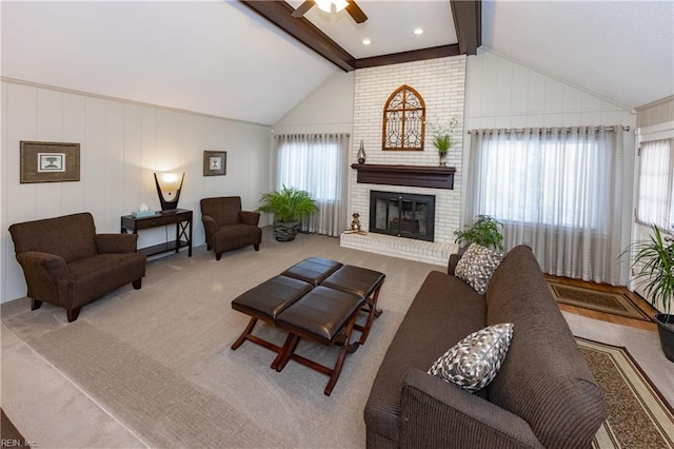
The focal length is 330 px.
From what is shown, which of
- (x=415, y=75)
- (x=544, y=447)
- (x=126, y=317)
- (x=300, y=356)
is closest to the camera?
(x=544, y=447)

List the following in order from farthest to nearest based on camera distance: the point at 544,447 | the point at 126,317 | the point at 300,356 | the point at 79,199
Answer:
1. the point at 79,199
2. the point at 126,317
3. the point at 300,356
4. the point at 544,447

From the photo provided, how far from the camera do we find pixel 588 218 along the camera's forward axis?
4480mm

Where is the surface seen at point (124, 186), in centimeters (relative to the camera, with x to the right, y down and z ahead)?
(-300, -54, 468)

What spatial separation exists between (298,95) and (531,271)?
220 inches

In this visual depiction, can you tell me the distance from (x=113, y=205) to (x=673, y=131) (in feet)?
21.6

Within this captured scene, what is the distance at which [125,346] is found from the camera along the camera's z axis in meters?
2.74

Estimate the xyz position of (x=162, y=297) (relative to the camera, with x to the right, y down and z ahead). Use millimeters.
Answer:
(-1944, 816, 3691)

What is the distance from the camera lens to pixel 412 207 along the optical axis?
579 centimetres

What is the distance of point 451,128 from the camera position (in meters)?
5.34

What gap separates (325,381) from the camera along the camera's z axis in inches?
94.6

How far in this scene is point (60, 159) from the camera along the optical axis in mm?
3889

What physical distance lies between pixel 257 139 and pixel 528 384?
6.74m

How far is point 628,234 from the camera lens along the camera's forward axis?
4.35 metres

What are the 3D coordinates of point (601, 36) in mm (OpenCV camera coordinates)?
(2400, -1703, 2998)

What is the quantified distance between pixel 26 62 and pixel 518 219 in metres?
6.21

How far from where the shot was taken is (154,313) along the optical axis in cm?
332

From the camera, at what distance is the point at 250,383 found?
234 cm

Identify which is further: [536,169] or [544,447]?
[536,169]

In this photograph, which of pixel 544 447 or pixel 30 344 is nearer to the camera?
pixel 544 447

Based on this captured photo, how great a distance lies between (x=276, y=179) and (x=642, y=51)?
20.1 feet

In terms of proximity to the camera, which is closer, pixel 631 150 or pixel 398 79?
pixel 631 150

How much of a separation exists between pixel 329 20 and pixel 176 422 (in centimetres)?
471
